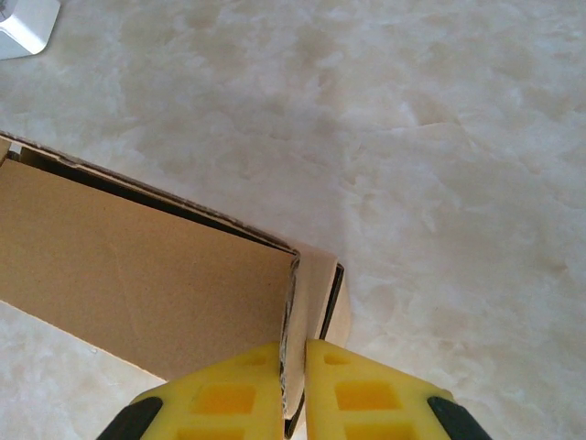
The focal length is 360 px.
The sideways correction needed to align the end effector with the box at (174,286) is 0.039 m to the left.
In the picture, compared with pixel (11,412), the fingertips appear higher.
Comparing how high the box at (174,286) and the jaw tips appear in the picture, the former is higher.
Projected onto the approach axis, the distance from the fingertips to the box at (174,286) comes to 0.027 m.
